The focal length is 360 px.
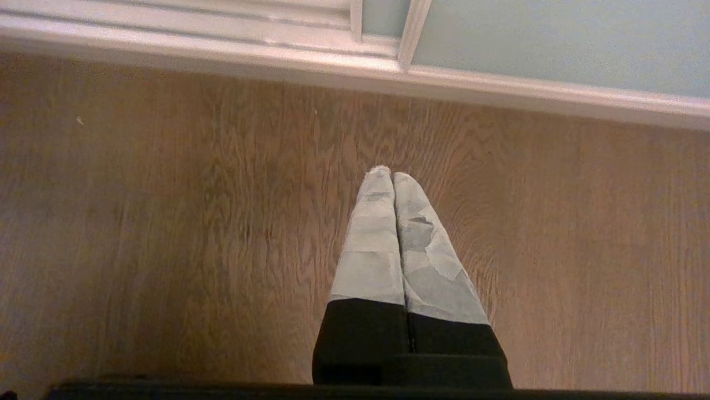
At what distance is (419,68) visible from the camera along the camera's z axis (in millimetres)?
567

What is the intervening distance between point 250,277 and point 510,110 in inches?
22.15

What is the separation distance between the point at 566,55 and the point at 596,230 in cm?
34.1

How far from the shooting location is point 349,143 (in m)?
0.646

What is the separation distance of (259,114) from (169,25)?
0.199m

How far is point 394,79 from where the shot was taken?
1.966 ft

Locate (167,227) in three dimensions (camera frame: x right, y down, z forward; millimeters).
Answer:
(-335, 43, 625)

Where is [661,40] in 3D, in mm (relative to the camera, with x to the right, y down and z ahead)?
(377, -201, 434)

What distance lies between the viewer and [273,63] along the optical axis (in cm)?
59.6

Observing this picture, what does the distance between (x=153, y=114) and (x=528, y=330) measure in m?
0.781

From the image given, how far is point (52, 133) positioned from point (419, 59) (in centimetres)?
65.6

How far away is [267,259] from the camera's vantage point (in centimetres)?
62.6

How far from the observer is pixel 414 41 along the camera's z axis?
1.625 ft

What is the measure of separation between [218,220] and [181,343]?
220 millimetres

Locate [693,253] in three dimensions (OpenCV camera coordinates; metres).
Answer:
(0.630, 0.093, 0.660)

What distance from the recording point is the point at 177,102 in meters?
0.643

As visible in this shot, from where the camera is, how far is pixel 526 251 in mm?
645

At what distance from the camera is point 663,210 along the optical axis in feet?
2.175
